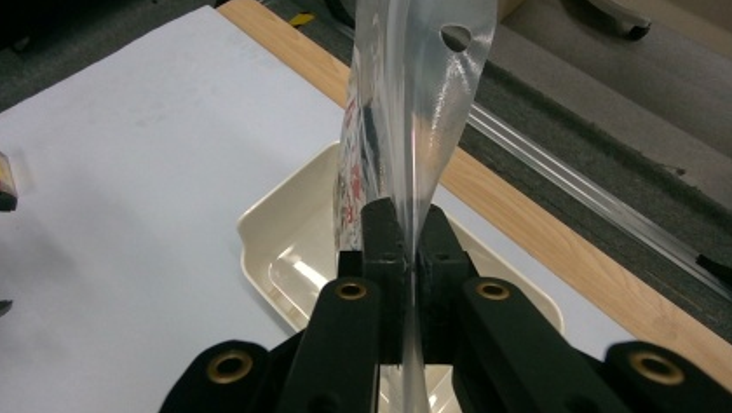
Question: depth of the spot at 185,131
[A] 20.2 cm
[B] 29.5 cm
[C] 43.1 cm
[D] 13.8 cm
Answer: C

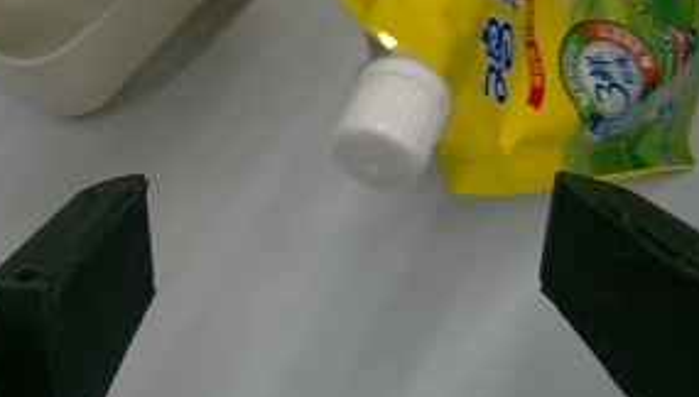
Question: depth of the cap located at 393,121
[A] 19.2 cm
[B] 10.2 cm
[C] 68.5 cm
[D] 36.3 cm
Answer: B

